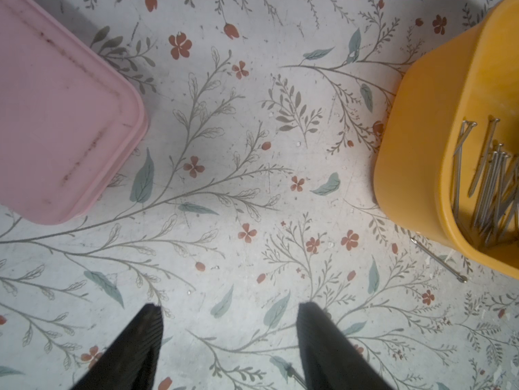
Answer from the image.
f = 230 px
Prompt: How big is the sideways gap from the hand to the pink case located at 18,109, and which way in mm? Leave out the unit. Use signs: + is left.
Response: +106

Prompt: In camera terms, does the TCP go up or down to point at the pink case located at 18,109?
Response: up

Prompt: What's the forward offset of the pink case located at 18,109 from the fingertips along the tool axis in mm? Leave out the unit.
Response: 58

